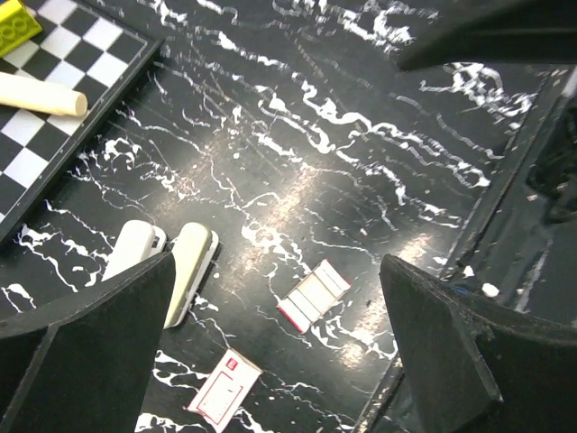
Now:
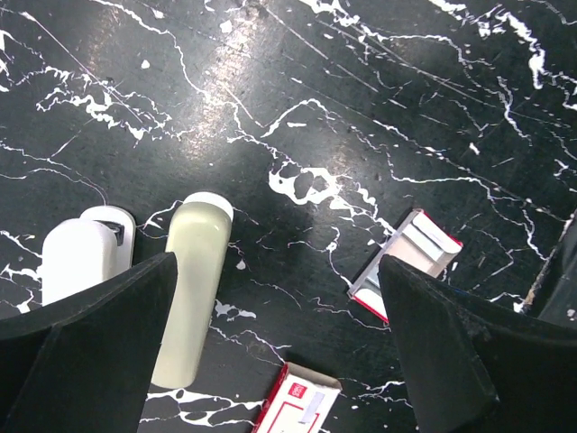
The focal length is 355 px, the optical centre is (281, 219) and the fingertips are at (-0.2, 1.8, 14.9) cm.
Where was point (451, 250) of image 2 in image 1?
[345, 289]
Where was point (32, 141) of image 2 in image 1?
[132, 192]
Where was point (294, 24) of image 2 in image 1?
[269, 158]
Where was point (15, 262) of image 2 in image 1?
[100, 249]
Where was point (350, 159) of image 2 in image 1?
[288, 226]
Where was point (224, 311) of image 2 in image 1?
[200, 302]
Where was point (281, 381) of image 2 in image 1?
[223, 355]
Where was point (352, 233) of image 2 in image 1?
[285, 268]
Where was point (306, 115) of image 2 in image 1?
[268, 200]
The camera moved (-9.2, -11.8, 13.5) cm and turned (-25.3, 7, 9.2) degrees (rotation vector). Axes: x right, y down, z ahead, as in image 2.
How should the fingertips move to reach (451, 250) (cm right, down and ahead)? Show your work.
Match in image 1: (345, 289)
Lens distortion: small
With the camera's turn undone = (345, 289) rotated by (25.3, -7, -9.2) degrees = (299, 122)
Parallax in x = 299 - 451 = -152 px
Pixels from centre = 299 - 281 = 18 px
Depth = (focal length * move right - pixels from centre * move ahead) / parallax = (355 * (-9.2) - 18 * 13.5) / (-152) = (-3266 - 243) / (-152) = -3509 / (-152) = 23.1 cm
Right of the camera = (x - centre x) * depth / focal length = (451 - 281) * 23.1 / 355 = 11.1 cm
Down from the camera = (y - centre y) * depth / focal length = (250 - 219) * 23.1 / 355 = 2.0 cm
Offset = (right, down, depth) - fingertips = (11.1, 2.0, 23.1) - (-0.2, 1.8, 14.9) = (11.3, 0.2, 8.2) cm
Between the fingers? no
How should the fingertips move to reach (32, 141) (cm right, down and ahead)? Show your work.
Match in image 1: (132, 192)
Lens distortion: small
With the camera's turn undone = (132, 192) rotated by (25.3, -7, -9.2) degrees = (36, 45)
Parallax in y = 45 - 141 = -96 px
Pixels from centre = 45 - 219 = -174 px
Depth = (focal length * move down - pixels from centre * move ahead) / parallax = (355 * (-11.8) - (-174) * 13.5) / (-96) = (-4189 - (-2349)) / (-96) = -1840 / (-96) = 19.2 cm
Right of the camera: about -13.7 cm
Down from the camera: about -4.3 cm
Offset = (right, down, depth) - fingertips = (-13.7, -4.3, 19.2) - (-0.2, 1.8, 14.9) = (-13.5, -6.1, 4.3) cm
Between the fingers? no
